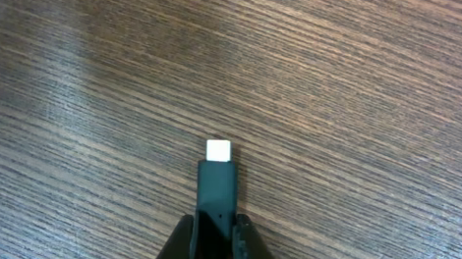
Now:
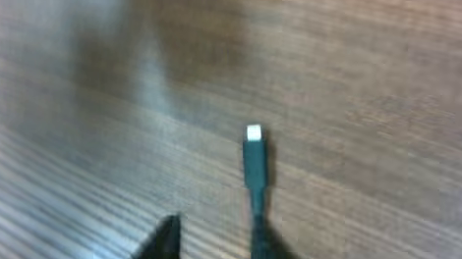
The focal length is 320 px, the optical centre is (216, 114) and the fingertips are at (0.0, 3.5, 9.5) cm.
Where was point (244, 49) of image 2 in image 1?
[228, 37]
